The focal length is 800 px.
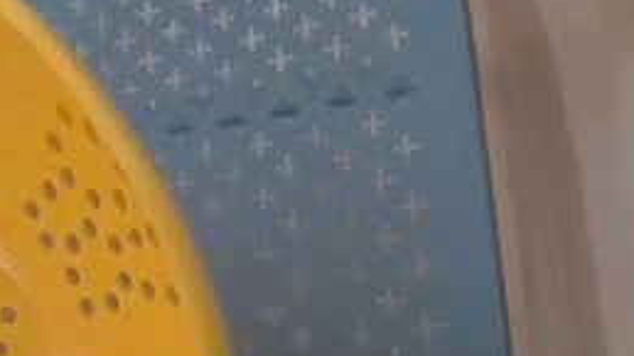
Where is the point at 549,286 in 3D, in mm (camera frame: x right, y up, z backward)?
(94, -46, -352)

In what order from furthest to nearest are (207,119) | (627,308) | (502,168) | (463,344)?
(502,168)
(627,308)
(207,119)
(463,344)

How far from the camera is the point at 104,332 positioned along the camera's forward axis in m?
0.139

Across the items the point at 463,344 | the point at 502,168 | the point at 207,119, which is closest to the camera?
the point at 463,344

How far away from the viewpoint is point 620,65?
1.225 ft

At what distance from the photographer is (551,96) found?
14.76 inches

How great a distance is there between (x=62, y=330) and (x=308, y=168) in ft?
0.315

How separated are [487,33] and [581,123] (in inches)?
2.29

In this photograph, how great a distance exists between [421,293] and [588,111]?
191mm

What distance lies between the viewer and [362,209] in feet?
0.719

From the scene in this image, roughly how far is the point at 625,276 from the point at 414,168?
0.168 m

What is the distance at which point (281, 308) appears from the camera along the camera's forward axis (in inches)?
8.42

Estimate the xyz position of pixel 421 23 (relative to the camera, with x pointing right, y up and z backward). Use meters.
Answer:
(0.026, 0.041, -0.230)

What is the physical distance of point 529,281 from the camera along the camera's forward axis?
13.93 inches

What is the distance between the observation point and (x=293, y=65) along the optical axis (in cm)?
23.4

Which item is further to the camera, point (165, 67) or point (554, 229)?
point (554, 229)

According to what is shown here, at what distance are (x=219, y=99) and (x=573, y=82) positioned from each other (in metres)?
0.196

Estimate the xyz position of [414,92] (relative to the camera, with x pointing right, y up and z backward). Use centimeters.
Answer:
(2.4, 2.2, -22.6)

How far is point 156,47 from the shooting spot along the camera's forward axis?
24.3 centimetres

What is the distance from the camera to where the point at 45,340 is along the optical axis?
148mm

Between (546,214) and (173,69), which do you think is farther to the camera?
(546,214)

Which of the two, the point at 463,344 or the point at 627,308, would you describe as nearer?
the point at 463,344
